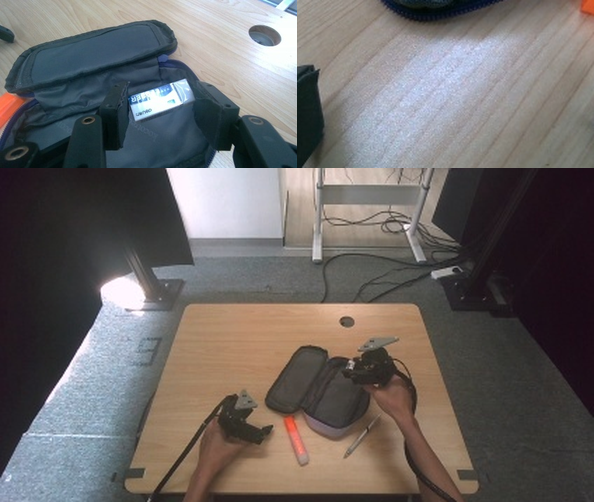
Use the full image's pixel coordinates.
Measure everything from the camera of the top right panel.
[request] Tell me the distance from the viewpoint to point <336, 94>.
[reply] 10.1cm
[request] what is distance between point <465, 107> and point <427, 93>
[reply] 1.4cm
[request] How far into the scene is point <298, 30>, counting from the camera?
[reply] 11.0cm
[request] Distance of point <434, 161> from the lens?
[reply] 9.3cm
